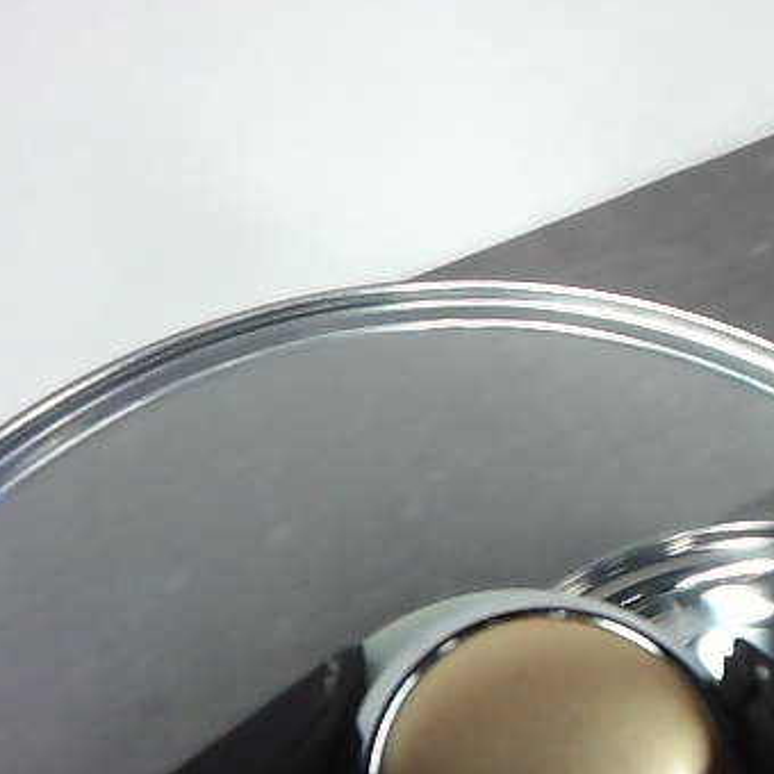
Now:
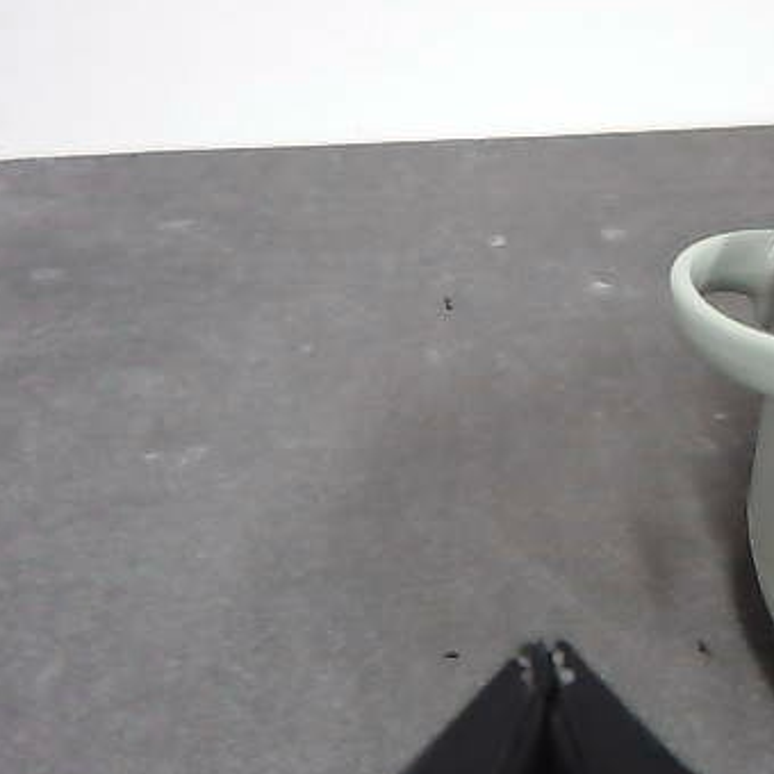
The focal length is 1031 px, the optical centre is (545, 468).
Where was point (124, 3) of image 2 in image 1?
out of view
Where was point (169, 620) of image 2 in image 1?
out of view
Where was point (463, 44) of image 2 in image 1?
[79, 340]
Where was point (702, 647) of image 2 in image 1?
out of view
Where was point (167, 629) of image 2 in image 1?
out of view
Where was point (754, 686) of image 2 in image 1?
out of view
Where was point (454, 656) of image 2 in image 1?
out of view
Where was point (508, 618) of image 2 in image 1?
out of view
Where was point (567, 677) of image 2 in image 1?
on the gripper
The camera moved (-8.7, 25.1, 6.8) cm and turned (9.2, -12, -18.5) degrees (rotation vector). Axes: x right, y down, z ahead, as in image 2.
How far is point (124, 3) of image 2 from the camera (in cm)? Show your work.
Match in image 1: out of view, so can't triangulate
Estimated depth ≈ 68.6 cm
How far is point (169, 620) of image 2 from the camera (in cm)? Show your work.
Match in image 1: out of view, so can't triangulate
Estimated depth ≈ 32.3 cm
